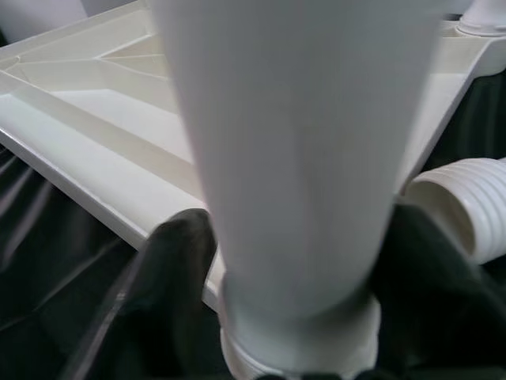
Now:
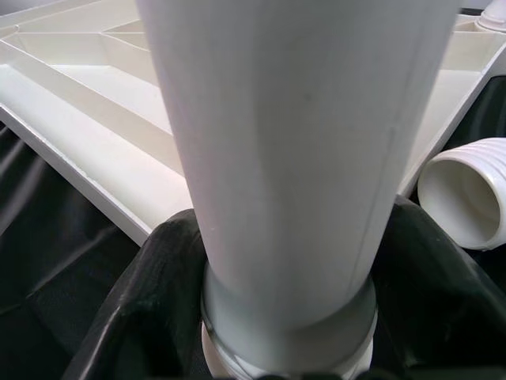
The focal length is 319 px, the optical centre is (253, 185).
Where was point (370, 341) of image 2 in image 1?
on the gripper
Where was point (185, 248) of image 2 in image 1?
on the gripper
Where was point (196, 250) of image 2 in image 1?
on the gripper
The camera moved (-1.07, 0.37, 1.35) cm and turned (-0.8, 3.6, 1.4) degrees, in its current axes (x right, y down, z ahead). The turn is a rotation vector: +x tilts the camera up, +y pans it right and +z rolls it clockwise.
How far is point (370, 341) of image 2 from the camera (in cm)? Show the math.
In image 1: it moves with the camera, so can't triangulate
Depth by eye ≈ 7.3 cm
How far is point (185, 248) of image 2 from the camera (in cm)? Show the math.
In image 1: it moves with the camera, so can't triangulate
Depth by eye ≈ 6.5 cm
